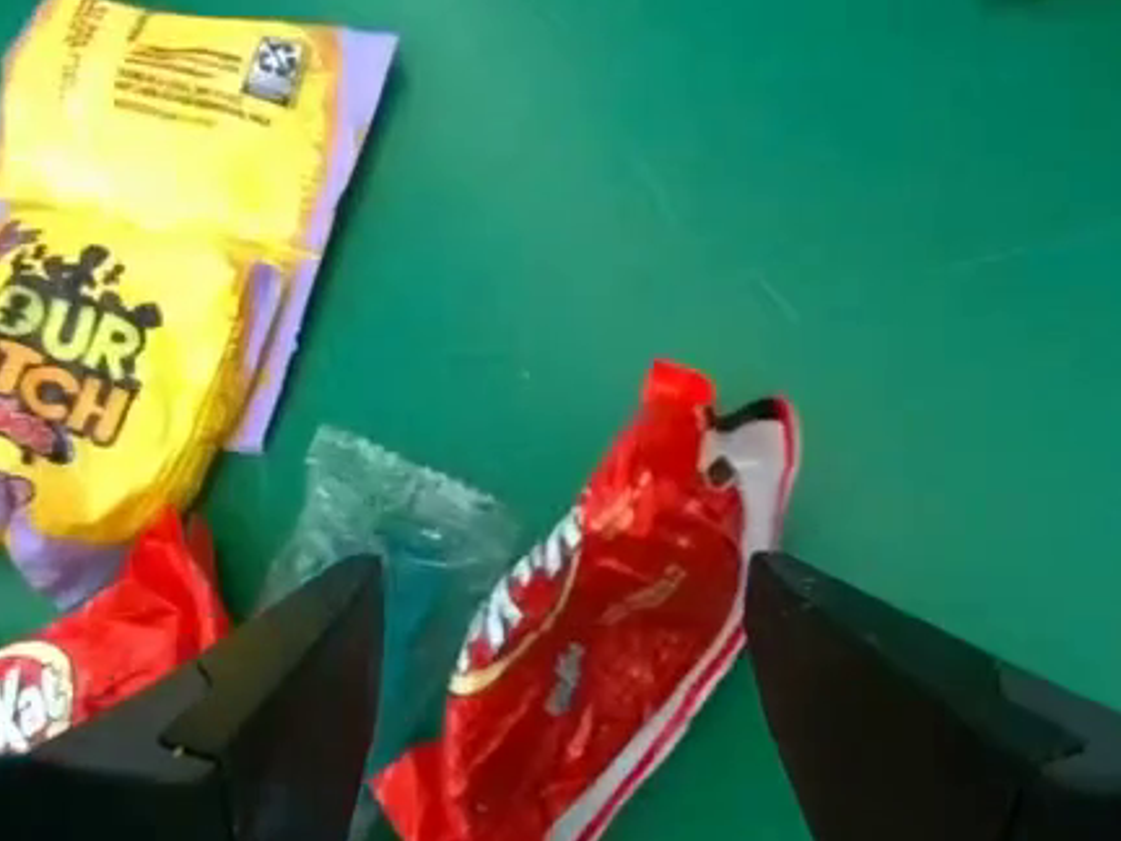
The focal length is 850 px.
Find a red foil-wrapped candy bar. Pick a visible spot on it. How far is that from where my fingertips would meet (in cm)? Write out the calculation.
Where the fingertips would meet: at (565, 604), depth ≈ 10.9 cm
Red foil-wrapped candy bar: at (598, 642), depth ≈ 11.9 cm
Ahead = object depth - fingertip depth = 11.9 - 10.9 = 1.0 cm
Right of the fingertips ≈ 0.6 cm
Down from the fingertips ≈ 0.7 cm
Total distance = √(ahead² + right² + down²) = √(1.0² + 0.6² + 0.7²) = 1.4 cm
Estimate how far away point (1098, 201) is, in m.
0.130
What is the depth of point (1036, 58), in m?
0.134
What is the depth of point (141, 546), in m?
0.143
